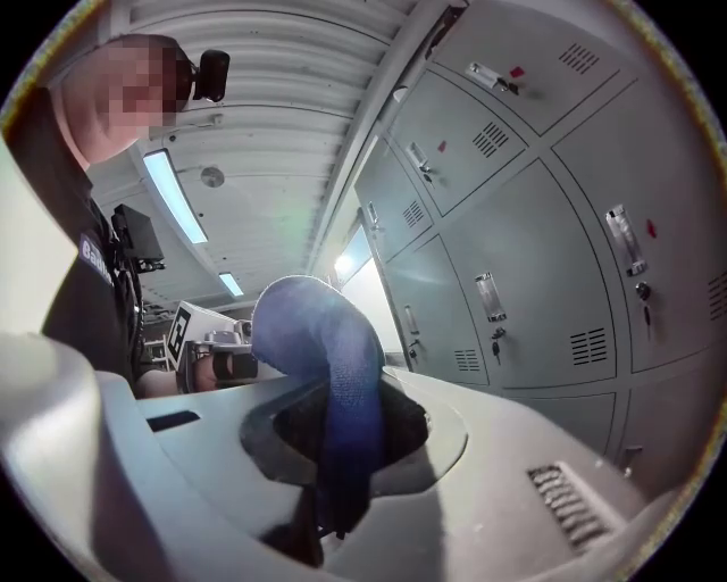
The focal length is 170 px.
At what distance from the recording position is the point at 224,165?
1244 millimetres

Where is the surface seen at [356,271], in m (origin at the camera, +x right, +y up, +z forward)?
(-0.099, 0.233, 2.686)

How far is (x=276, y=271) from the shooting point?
145.25 inches

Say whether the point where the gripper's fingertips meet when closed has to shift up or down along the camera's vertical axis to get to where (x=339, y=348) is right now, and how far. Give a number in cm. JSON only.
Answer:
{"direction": "up", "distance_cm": 1.8}

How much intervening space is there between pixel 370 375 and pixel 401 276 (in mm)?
541

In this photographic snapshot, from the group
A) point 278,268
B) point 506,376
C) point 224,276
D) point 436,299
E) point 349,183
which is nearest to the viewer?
point 506,376

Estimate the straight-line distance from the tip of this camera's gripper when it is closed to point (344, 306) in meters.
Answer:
0.04

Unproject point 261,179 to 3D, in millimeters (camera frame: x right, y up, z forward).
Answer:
(-1137, 1209, 1594)

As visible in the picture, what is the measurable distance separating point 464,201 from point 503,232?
0.12 meters

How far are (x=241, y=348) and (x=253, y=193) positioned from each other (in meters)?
2.31

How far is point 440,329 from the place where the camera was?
480 mm

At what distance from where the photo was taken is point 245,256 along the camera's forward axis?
281.1 cm

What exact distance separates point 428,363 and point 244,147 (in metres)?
2.18

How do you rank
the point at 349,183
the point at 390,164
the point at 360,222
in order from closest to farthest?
the point at 390,164
the point at 349,183
the point at 360,222

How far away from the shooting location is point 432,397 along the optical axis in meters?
0.07

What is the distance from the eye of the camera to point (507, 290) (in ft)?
0.98

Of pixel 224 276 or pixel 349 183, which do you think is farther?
pixel 224 276

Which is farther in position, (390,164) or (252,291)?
(252,291)

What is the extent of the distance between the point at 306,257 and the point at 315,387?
3.77m

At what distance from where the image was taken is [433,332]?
50.4 centimetres

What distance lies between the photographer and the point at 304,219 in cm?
251.9

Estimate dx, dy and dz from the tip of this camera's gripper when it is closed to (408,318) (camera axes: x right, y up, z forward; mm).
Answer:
(174, -67, 498)

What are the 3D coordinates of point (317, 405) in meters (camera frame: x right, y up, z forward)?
(-0.023, -0.062, 0.077)

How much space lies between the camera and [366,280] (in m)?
2.43

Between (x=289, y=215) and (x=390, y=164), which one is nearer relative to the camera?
(x=390, y=164)

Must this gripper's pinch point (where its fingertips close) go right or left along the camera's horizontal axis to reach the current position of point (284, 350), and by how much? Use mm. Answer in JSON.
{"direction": "left", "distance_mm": 41}

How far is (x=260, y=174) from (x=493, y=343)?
7.536 feet
